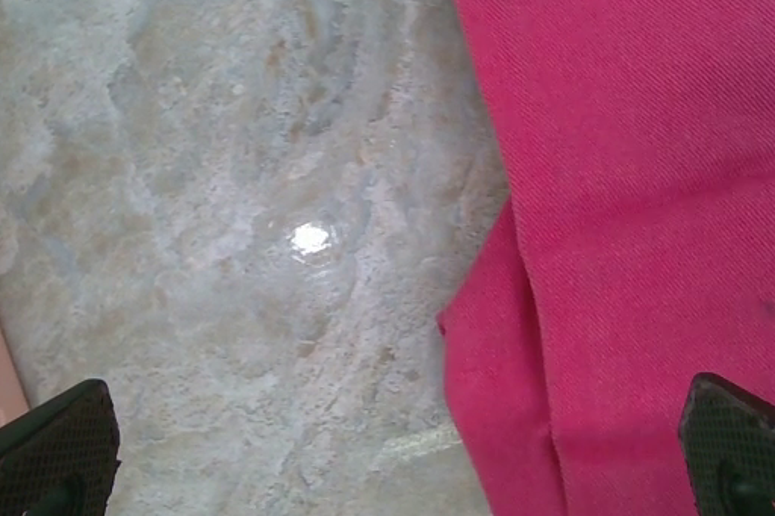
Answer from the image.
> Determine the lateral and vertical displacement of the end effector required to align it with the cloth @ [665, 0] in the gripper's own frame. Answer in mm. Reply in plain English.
Aligning the claw with the cloth @ [665, 0] in the end effector's frame takes 94 mm to the right and 44 mm up.
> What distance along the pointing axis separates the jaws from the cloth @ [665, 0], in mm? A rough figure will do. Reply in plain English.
The approach depth from the fingertips to the cloth @ [665, 0] is about 147 mm.
